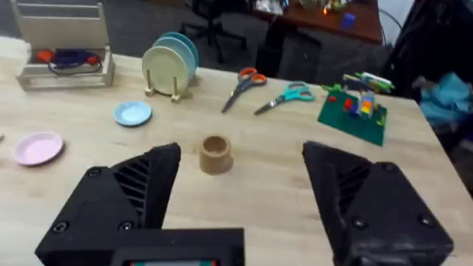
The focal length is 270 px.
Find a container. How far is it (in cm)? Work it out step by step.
Position in the image: (215, 154)
Opposite edges: (214, 135), (216, 173)
Size in pixels = sqrt((216 - 214)^2 + (173 - 135)^2) = 38 px
Real size: about 7.3 cm
Depth = focal length * real size / size in pixels = 270 * 7.3 / 38 = 51.9 cm
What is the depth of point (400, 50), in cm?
224.3
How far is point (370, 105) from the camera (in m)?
0.62
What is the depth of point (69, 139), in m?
0.54
